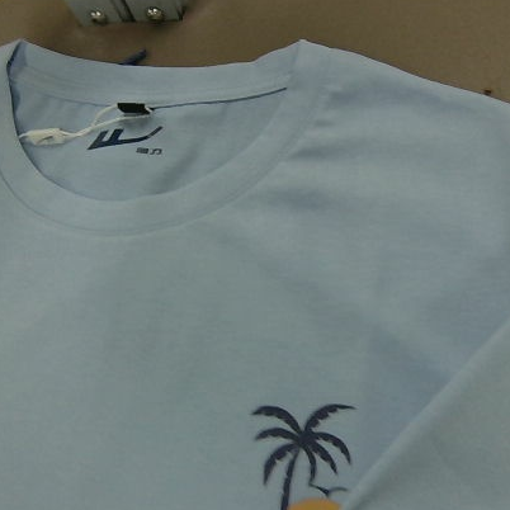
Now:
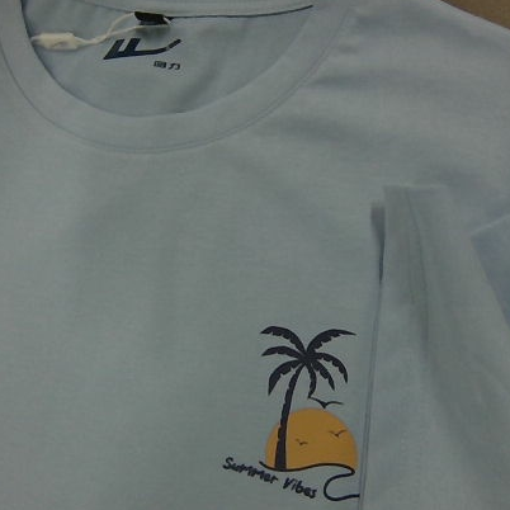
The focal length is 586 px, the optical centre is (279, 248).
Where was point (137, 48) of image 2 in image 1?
[120, 138]
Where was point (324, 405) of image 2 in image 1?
[326, 493]
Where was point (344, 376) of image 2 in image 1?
[346, 457]
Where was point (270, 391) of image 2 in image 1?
[266, 480]
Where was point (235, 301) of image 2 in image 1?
[221, 378]
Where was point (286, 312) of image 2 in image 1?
[277, 389]
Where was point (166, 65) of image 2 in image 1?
[148, 151]
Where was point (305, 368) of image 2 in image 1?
[302, 451]
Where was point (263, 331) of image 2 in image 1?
[254, 412]
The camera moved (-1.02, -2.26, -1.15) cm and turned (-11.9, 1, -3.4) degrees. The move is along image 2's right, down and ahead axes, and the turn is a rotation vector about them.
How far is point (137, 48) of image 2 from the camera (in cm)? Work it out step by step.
In image 1: (120, 138)
Lens distortion: small
With the camera's turn undone = (120, 138) rotated by (11.9, -1, 3.4) degrees = (109, -7)
Disparity in y = -7 - 48 = -55 px
Pixels from centre = -7 - 248 = -255 px
Depth = (focal length * move down - pixels from centre * move ahead) / disparity = (586 * (-2.26) - (-255) * (-1.15)) / (-55) = (-1324.36 - 293.25) / (-55) = -1617.61 / (-55) = 29.4 cm
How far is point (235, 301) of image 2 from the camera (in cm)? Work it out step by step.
In image 1: (221, 378)
Lens distortion: small
With the camera's turn undone = (221, 378) rotated by (11.9, -1, 3.4) degrees = (208, 251)
Disparity in y = 251 - 301 = -50 px
Pixels from centre = 251 - 248 = 3 px
Depth = (focal length * move down - pixels from centre * move ahead) / disparity = (586 * (-2.26) - 3 * (-1.15)) / (-50) = (-1324.36 - (-3.45)) / (-50) = -1320.91 / (-50) = 26.4 cm
